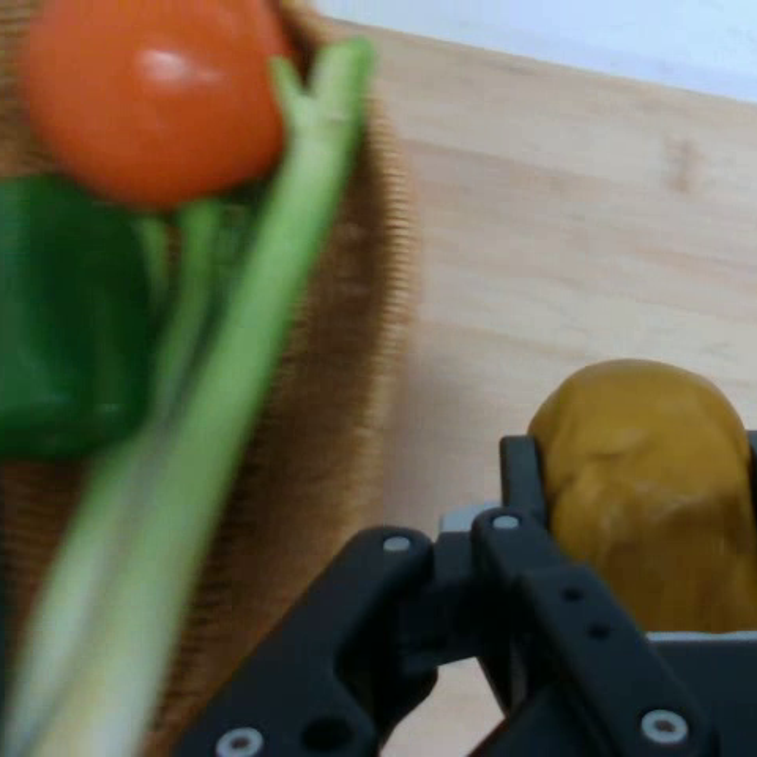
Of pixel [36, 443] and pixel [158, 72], pixel [158, 72] is higher.
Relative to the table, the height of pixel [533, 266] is 0.0 in.
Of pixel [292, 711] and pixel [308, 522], pixel [292, 711] is higher.
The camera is 14.7 in above the table.
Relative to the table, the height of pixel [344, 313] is 0.6 in.
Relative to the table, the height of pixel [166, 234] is 1.0 in.
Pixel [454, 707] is 0.0 in above the table.
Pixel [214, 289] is 1.4 in above the table.
